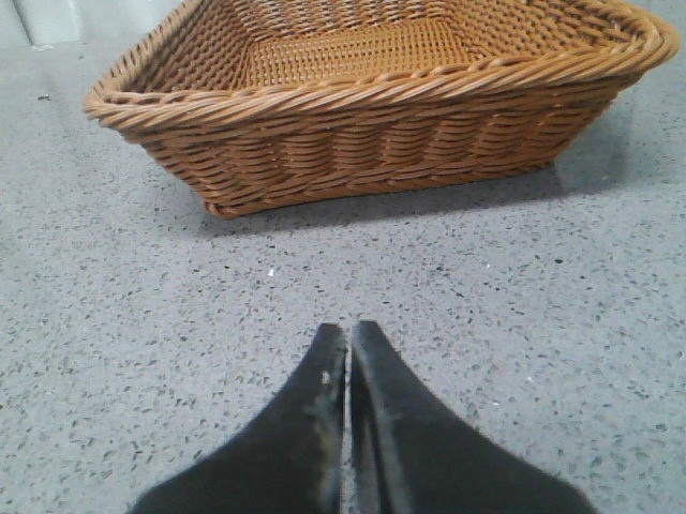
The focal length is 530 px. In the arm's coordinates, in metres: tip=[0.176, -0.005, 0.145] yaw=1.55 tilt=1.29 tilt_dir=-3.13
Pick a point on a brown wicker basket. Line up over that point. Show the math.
Brown wicker basket: pixel (375, 119)
Spot straight below the gripper: (352, 485)
Error right in the image: about 0.014 m
Error up in the image: about 0.120 m
Image right, in the arm's axes = (cos(yaw), sin(yaw)) = (cos(1.55), sin(1.55)) = (0.021, 1.000)
Image up, in the arm's axes = (-sin(yaw), cos(yaw)) = (-1.000, 0.021)
Move = error right * image right + error up * image up = 0.014 * (0.021, 1.000) + 0.120 * (-1.000, 0.021) = (-0.120, 0.017) m
Target = tip + move = (0.176, -0.005) + (-0.120, 0.017) = (0.056, 0.012) m
Length of the move = sqrt((-0.120)^2 + 0.017^2) = 0.121 m
Lined up already (within 0.02 m)? 0.121 >= 0.02, so no
